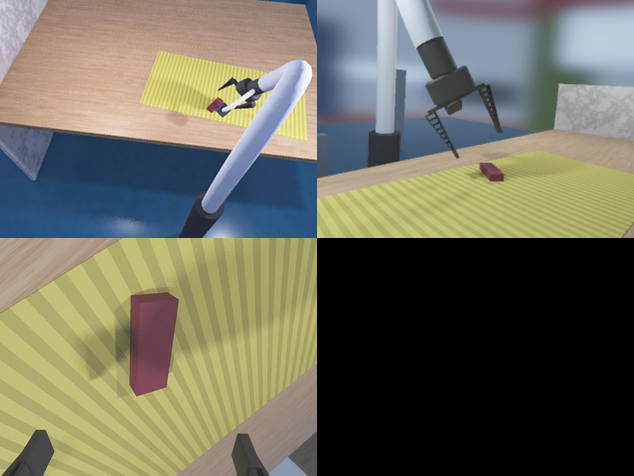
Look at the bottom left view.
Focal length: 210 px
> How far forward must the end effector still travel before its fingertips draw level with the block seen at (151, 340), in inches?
Approximately 2.2 inches.
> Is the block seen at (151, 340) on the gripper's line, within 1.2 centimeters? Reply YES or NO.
NO.
